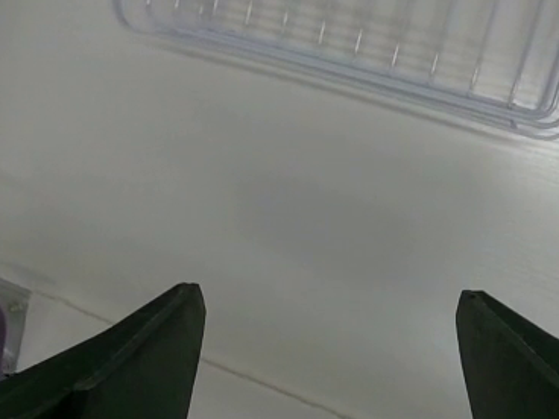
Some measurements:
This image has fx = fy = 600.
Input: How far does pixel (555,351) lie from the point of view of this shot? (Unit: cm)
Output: 9.6 centimeters
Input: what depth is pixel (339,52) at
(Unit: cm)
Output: 47.2 centimeters
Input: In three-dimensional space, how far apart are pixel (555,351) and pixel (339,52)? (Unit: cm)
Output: 40.4 centimeters
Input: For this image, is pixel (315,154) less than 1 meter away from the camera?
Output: yes
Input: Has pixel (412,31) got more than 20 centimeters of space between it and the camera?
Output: yes
